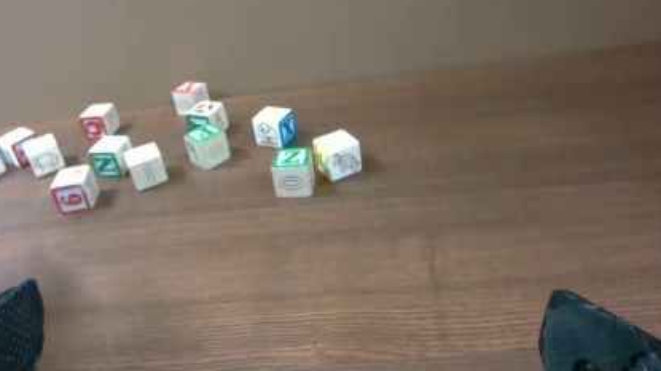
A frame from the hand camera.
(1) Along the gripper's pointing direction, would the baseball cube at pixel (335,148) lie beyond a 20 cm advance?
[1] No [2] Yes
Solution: 2
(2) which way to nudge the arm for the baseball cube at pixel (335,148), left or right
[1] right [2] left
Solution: 1
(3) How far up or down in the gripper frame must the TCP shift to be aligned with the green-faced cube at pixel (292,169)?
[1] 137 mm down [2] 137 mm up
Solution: 1
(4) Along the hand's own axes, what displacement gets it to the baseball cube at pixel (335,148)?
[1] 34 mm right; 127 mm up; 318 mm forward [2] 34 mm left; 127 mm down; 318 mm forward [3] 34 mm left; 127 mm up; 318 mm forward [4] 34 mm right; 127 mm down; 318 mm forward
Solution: 4
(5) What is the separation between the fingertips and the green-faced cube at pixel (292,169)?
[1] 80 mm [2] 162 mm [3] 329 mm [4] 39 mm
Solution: 3
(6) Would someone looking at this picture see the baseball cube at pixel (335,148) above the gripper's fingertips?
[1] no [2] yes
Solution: 2
